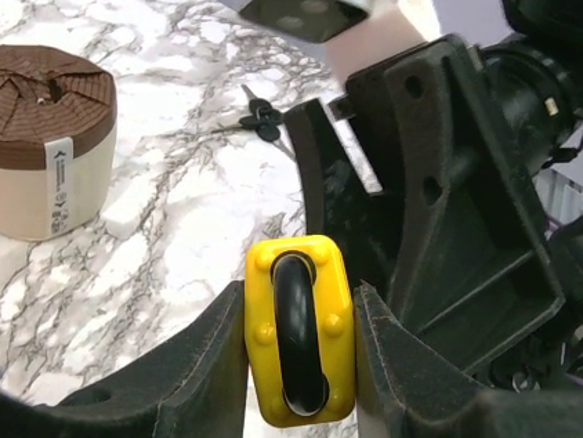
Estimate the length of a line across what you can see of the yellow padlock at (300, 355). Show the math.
Physical size ≈ 4.3 cm
Endpoints: (295, 237), (303, 425)
Size in the image = sqrt((303 - 295)^2 + (425 - 237)^2) = 188 px
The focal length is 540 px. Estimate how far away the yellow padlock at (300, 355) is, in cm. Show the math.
Distance = focal length * physical size / size in the image = 540 * 4.3 / 188 = 12.4 cm
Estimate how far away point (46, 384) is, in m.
0.37
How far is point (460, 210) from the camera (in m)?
0.18
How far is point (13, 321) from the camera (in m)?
0.39
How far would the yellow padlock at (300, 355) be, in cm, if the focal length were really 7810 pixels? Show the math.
Distance = focal length * physical size / size in the image = 7810 * 4.3 / 188 = 178.6 cm
